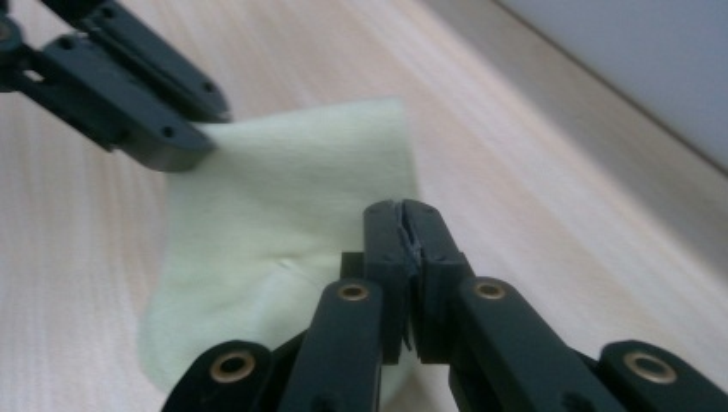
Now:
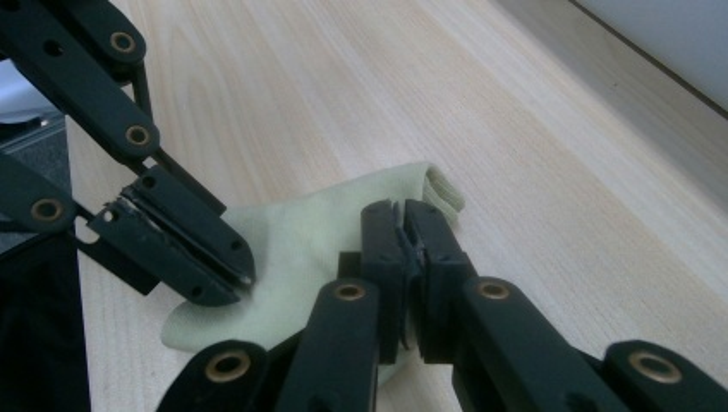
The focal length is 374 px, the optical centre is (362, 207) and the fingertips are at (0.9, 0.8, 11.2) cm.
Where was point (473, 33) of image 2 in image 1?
[428, 63]
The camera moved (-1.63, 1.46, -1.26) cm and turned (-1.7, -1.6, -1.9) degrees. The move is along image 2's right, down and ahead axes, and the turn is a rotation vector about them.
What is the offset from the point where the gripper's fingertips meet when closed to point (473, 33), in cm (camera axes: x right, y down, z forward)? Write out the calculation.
Same point in image 1: (428, 63)
Lens distortion: small
With the camera's turn undone = (428, 63) rotated by (1.7, 1.6, 1.9) degrees = (445, 52)
Disparity in x = 445 - 473 = -28 px
Pixels from centre = 445 - 362 = 83 px
Depth = (focal length × move right - pixels from centre × move ahead) / disparity = (374 × (-1.63) - 83 × (-1.26)) / (-28) = (-609.62 - (-104.58)) / (-28) = -505.04 / (-28) = 18.0 cm
Right of the camera = (x - centre x) × depth / focal length = (473 - 362) × 18.0 / 374 = 5.3 cm
Down from the camera = (y - centre y) × depth / focal length = (33 - 207) × 18.0 / 374 = -8.4 cm
From the fingertips = (right, down, depth) - fingertips = (5.3, -8.4, 18.0) - (0.9, 0.8, 11.2) = (4.4, -9.2, 6.8) cm
Would the fingertips close on that exact spot? no
